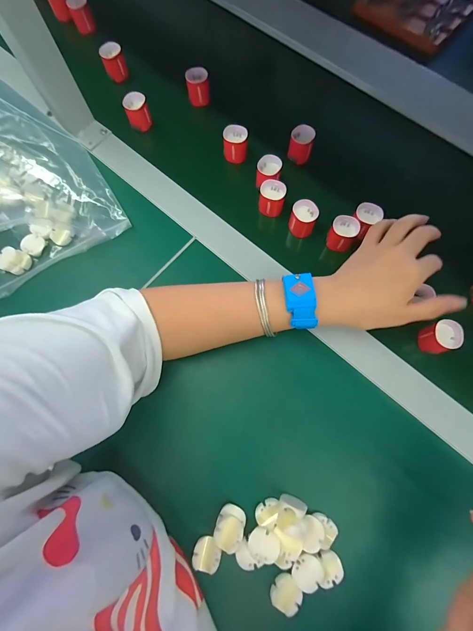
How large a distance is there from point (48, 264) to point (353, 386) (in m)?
0.373

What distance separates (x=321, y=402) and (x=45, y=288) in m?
0.336

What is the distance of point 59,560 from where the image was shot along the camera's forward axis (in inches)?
6.18

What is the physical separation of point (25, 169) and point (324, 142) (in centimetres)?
96.9

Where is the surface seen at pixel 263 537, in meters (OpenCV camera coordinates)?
(0.024, 0.198, 0.278)

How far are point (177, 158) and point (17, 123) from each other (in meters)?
0.223

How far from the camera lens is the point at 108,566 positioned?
0.178 meters

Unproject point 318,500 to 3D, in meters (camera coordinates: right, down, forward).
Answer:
(0.080, 0.181, 0.303)

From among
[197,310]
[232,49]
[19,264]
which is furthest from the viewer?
[232,49]

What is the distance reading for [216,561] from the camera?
28.3cm

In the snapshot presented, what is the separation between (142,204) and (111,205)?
0.038 metres

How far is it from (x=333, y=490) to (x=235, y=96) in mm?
1186

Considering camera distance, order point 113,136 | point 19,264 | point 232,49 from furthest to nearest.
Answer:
point 232,49 → point 113,136 → point 19,264

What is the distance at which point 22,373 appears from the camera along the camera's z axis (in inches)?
6.54

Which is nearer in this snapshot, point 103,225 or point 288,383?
point 288,383

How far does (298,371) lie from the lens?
1.078ft

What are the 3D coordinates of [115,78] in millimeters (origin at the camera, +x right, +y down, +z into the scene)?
(-180, -354, 464)

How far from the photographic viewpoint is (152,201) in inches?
15.56

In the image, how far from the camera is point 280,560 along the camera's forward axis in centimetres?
28.1

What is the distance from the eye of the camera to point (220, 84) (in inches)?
40.56

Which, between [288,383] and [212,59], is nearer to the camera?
[288,383]

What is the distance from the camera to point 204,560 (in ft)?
0.930

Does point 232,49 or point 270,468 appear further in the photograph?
point 232,49
